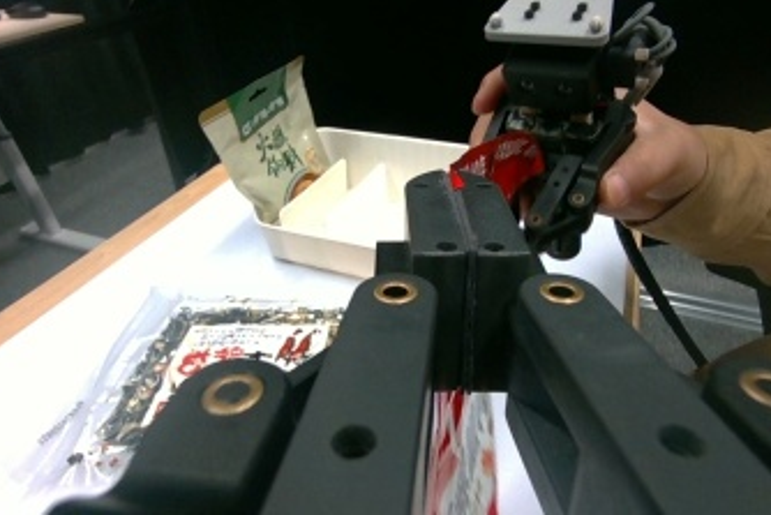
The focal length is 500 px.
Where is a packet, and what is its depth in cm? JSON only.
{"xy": [257, 125], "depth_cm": 47.4}
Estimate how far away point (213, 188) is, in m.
0.686
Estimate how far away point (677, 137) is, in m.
0.268
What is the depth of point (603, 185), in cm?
23.2
